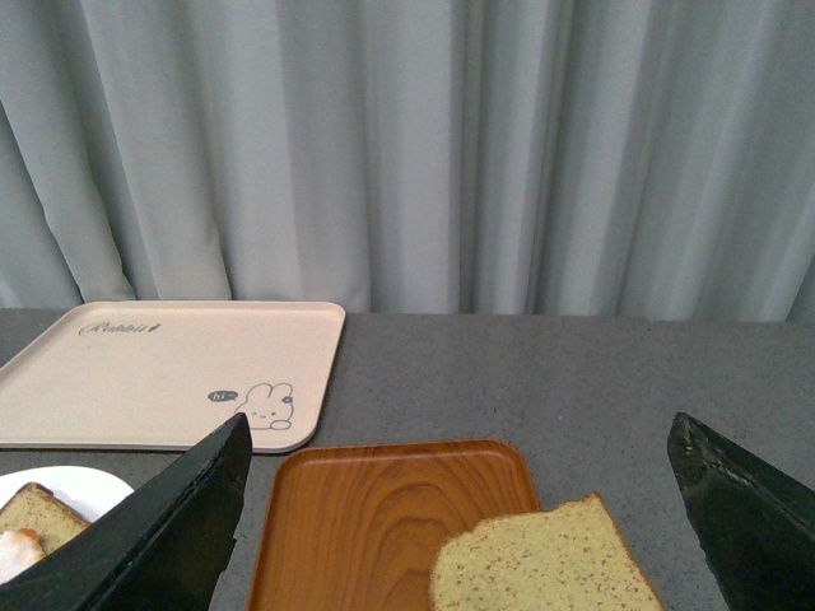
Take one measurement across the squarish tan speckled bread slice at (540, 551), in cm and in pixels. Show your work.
Physical size ≈ 13.3 cm
Edge pixels: (438, 551), (632, 551)
Size in pixels = 632 − 438 = 194 px
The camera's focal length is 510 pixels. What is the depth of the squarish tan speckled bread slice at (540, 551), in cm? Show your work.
Distance from the camera = focal length × physical size / size in pixels = 510 × 13.3 / 194 = 35.0 cm
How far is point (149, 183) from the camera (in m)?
0.584
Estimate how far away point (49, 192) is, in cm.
58.7
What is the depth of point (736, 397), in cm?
53.7
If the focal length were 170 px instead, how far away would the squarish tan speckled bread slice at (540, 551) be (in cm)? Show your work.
Distance from the camera = focal length × physical size / size in pixels = 170 × 13.3 / 194 = 11.7 cm
